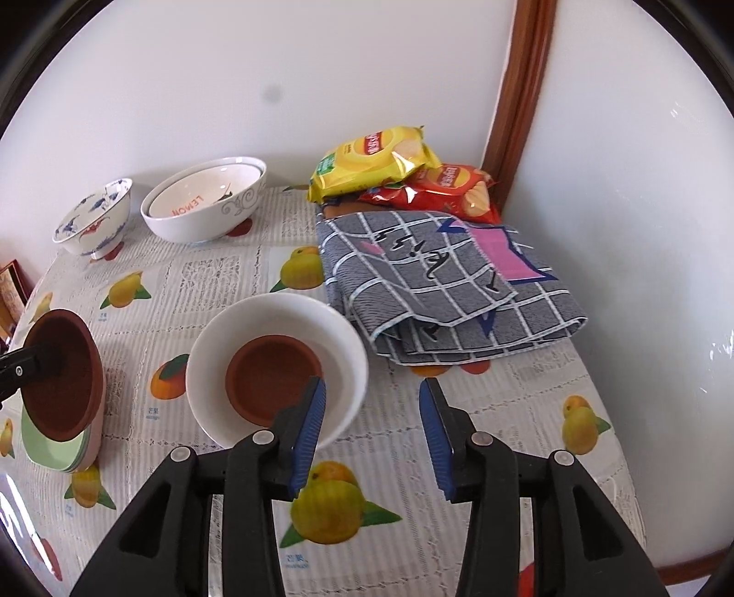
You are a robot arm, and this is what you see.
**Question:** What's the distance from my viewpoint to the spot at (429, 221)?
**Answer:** 0.308 m

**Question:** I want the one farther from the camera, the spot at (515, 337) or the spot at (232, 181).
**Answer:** The spot at (232, 181)

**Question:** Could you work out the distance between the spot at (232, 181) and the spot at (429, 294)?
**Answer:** 0.365 m

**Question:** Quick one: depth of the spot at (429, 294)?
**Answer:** 0.261 m

